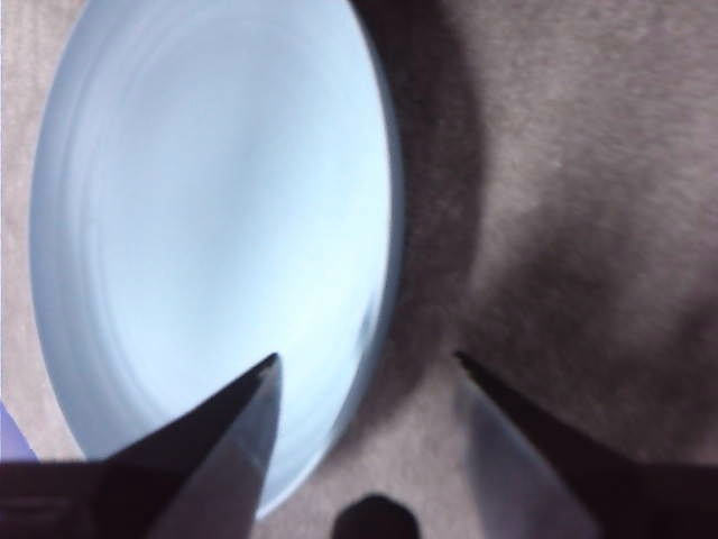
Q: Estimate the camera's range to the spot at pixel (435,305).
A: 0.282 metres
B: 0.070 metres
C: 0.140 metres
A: C
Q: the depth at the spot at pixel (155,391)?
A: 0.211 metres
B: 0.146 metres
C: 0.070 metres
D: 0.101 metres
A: A
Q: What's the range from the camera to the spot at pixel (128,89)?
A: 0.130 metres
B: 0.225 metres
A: B
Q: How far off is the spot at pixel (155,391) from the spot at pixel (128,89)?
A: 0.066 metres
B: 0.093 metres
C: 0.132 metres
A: C
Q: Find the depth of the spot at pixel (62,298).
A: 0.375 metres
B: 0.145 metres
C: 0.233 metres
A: C
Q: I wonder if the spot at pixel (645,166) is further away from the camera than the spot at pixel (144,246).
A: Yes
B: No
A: B
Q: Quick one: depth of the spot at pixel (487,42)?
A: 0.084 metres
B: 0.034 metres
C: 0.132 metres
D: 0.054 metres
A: C
